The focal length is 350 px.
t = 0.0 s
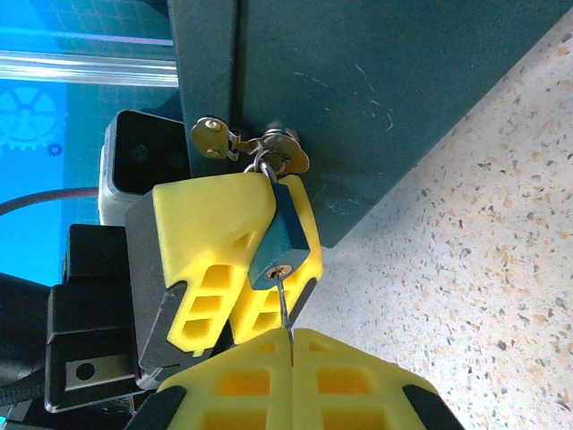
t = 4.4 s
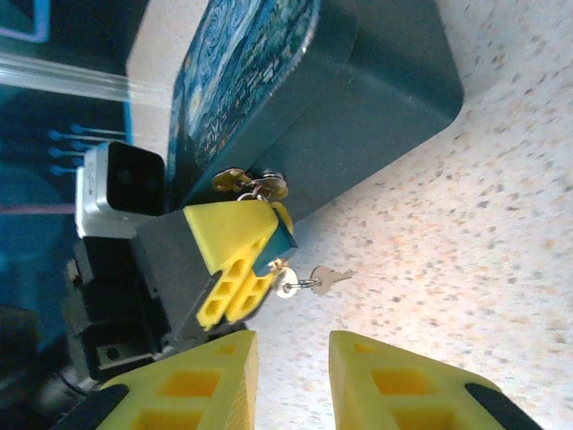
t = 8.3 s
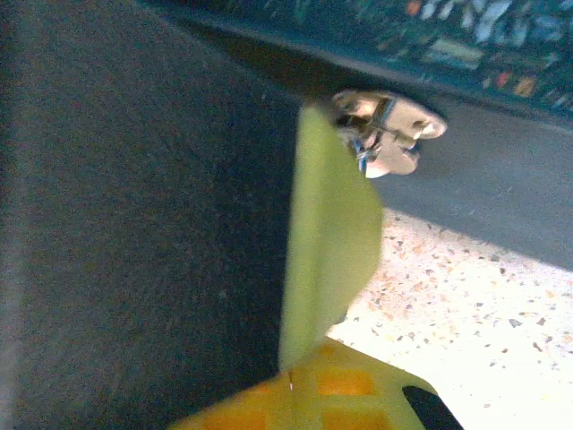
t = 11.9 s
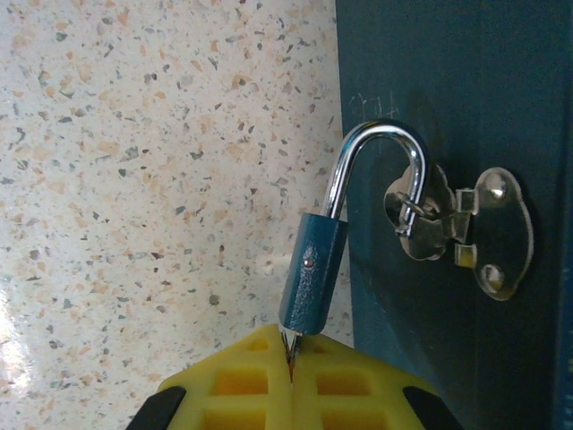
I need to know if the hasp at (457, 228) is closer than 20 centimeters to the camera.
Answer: Yes.
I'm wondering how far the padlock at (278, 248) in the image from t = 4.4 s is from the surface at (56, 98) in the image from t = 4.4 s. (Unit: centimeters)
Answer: It comes to 77.4 centimeters.
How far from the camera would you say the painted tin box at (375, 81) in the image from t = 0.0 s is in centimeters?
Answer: Around 8.7 centimeters.
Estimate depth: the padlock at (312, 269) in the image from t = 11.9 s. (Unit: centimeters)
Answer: About 7.8 centimeters from the camera.
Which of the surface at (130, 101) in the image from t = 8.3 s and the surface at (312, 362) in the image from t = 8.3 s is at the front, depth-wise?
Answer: Should be the surface at (130, 101) in the image from t = 8.3 s.
